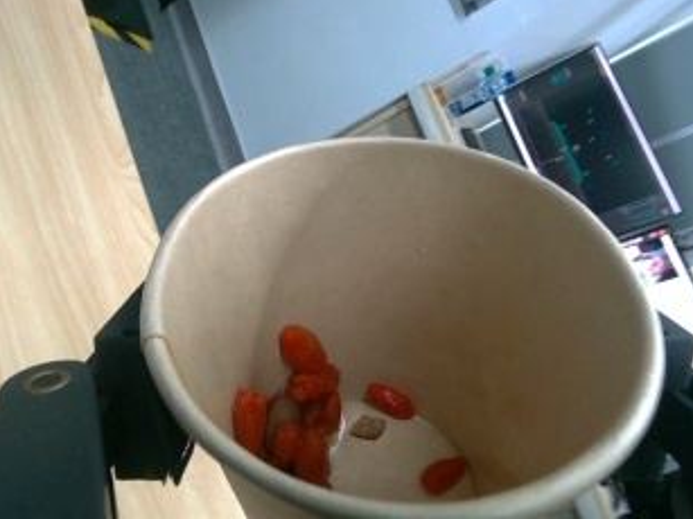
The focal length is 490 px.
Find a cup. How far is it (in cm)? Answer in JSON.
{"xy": [484, 258], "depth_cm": 10.9}
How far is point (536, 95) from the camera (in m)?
1.681
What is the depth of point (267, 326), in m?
0.120
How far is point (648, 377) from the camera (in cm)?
6.3
